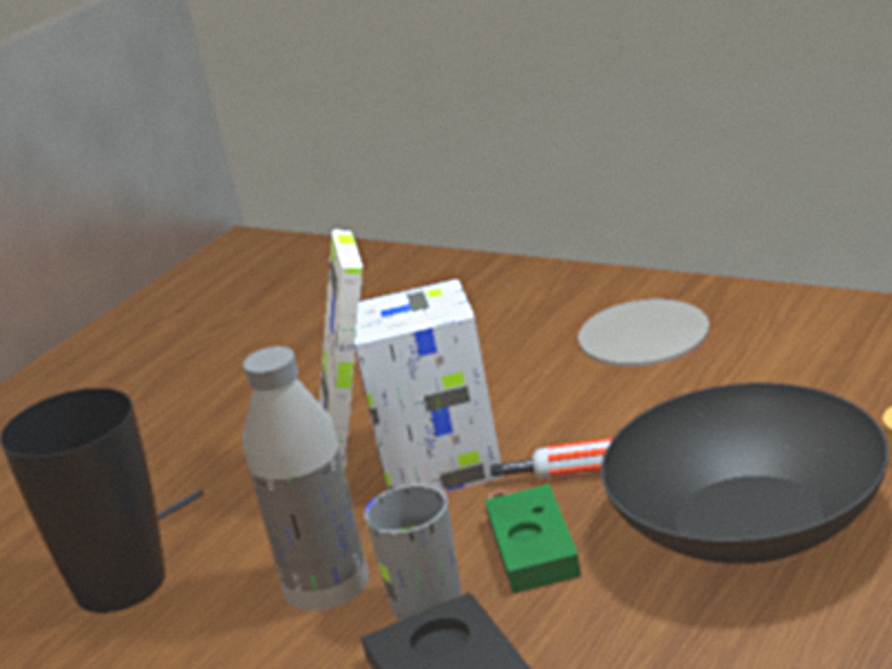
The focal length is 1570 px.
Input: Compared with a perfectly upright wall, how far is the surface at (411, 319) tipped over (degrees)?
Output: 89
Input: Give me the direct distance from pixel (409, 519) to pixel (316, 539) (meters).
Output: 0.059
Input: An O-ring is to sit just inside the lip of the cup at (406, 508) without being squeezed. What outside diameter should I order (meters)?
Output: 0.048
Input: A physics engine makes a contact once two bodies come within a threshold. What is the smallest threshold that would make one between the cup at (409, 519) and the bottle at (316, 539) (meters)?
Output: 0.021
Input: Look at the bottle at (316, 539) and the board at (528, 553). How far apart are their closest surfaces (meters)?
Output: 0.084
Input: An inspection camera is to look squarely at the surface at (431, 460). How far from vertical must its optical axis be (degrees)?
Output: 90
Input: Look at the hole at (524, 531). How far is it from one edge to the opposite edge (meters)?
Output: 0.022
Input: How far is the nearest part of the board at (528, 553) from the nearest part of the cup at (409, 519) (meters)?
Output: 0.029
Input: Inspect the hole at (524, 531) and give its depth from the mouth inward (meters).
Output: 0.006
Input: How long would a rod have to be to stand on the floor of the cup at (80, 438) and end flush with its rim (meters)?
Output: 0.126
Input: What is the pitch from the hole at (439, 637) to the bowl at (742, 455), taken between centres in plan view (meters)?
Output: 0.215
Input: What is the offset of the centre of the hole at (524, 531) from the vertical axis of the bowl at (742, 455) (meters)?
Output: 0.143
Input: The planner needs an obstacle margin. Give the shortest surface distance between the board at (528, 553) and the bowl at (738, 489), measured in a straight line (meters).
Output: 0.035
